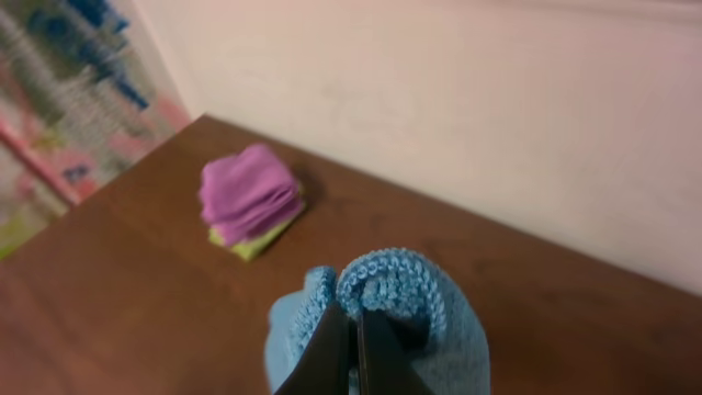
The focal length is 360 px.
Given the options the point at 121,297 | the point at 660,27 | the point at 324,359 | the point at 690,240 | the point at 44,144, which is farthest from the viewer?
the point at 44,144

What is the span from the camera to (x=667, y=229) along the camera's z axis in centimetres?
49.4

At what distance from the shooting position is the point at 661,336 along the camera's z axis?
0.48 meters

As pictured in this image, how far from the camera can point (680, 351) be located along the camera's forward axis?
0.47 m

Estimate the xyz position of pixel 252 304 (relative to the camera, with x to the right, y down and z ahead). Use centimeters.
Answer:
(-15.7, 17.9, 58.6)

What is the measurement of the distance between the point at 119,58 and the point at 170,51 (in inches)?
5.54

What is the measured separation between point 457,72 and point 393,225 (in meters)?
0.28

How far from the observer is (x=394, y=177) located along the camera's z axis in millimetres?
745

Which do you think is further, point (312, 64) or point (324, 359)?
point (312, 64)

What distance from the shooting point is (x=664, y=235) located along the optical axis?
50.2 centimetres

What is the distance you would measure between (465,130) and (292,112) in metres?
0.41

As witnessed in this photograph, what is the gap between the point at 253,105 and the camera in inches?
35.27

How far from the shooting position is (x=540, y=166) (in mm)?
547

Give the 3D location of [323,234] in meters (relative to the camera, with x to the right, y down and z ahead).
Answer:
(-0.046, 0.072, 0.667)

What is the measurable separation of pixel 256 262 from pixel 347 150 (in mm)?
314

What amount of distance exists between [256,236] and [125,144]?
0.71 m

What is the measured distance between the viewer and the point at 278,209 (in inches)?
25.34

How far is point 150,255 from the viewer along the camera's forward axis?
26.85 inches

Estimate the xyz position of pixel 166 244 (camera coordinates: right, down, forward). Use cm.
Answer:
(-35.6, 9.5, 69.5)

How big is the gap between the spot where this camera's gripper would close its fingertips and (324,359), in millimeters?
29

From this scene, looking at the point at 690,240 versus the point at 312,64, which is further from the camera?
the point at 312,64

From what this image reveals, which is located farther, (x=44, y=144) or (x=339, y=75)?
(x=44, y=144)

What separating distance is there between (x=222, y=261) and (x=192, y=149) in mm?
379

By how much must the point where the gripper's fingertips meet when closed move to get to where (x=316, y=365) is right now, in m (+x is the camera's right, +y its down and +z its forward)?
(-0.005, -0.004, -0.031)

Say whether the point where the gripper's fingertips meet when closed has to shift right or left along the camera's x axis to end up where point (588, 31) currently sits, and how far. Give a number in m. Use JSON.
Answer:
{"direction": "right", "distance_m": 0.276}

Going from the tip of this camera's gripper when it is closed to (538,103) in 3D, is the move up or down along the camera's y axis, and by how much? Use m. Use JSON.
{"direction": "up", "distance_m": 0.162}

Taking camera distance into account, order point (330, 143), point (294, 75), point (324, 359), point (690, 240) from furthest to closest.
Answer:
1. point (330, 143)
2. point (294, 75)
3. point (690, 240)
4. point (324, 359)
